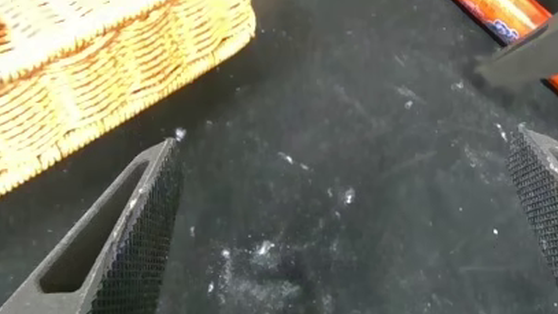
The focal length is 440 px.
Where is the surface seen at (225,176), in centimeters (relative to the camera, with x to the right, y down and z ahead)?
(-2.6, 1.0, 21.9)

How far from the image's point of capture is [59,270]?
0.084 m

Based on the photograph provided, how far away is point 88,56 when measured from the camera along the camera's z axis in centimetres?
18.2

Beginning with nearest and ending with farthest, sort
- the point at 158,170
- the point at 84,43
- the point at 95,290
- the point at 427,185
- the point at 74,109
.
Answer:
1. the point at 95,290
2. the point at 158,170
3. the point at 84,43
4. the point at 74,109
5. the point at 427,185

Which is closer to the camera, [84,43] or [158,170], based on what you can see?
[158,170]

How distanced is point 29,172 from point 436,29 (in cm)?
24.1

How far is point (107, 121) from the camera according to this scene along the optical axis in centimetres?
22.3

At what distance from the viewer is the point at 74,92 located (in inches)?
7.71

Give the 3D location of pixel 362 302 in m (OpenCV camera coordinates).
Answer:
(0.038, 0.065, 0.195)

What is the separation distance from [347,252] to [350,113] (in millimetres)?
78

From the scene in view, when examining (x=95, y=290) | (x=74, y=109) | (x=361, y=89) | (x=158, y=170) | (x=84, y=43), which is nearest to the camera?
(x=95, y=290)

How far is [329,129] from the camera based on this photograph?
0.236m

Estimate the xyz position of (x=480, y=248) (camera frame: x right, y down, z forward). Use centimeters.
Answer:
(9.9, 4.5, 21.0)

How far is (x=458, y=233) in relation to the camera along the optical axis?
0.699 ft

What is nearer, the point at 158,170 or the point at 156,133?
the point at 158,170

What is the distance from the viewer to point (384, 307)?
0.638 ft

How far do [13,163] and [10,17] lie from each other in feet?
0.310

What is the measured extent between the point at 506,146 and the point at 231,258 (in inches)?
6.40

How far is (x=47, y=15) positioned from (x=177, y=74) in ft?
0.266

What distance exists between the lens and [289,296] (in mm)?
194

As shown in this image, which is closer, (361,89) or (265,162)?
(265,162)

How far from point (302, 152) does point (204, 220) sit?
0.195 feet

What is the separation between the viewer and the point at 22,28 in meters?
0.244
